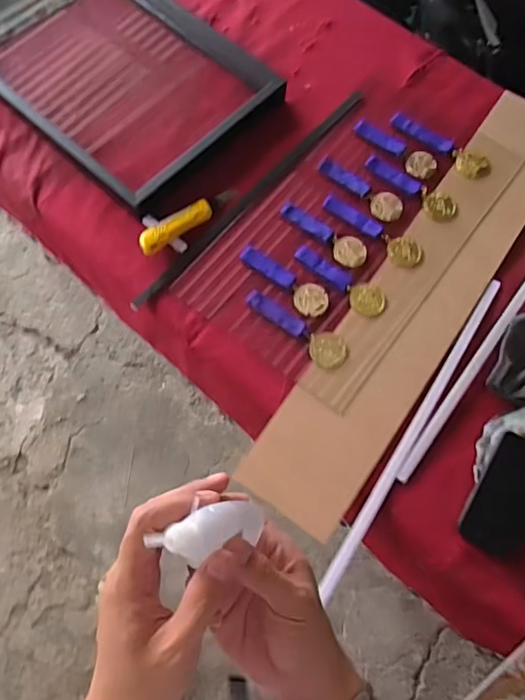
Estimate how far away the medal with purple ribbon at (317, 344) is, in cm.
76.6
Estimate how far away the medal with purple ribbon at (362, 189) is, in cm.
84.9
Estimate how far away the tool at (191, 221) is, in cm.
82.2
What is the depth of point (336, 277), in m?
0.790
